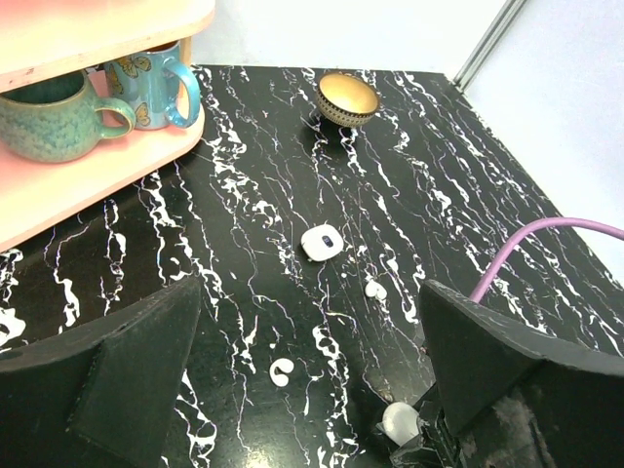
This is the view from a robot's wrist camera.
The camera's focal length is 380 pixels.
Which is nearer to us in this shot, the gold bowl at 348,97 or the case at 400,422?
the case
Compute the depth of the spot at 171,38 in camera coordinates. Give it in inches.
14.6 inches
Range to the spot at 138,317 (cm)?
10.0 centimetres
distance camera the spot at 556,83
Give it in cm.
76.1 centimetres
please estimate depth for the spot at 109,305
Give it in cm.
39.2 centimetres
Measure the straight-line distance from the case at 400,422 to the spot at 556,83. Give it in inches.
29.2 inches
